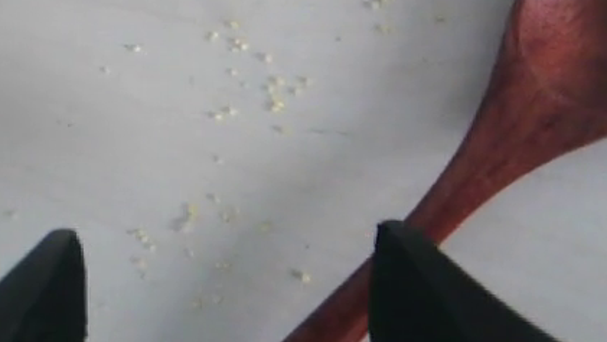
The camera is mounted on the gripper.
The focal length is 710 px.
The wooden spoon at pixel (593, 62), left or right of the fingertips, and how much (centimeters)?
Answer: right: 7.5 centimeters
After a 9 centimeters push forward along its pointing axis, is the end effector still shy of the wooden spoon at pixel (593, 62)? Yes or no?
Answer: no
